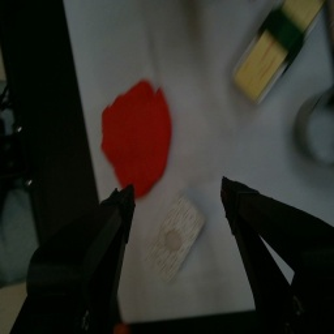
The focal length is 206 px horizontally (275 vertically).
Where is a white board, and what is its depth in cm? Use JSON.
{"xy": [209, 78], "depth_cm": 24.4}
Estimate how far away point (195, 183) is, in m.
0.243
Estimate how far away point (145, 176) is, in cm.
24.9
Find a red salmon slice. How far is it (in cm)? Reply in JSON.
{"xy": [136, 133], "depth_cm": 25.0}
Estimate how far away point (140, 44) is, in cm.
25.7
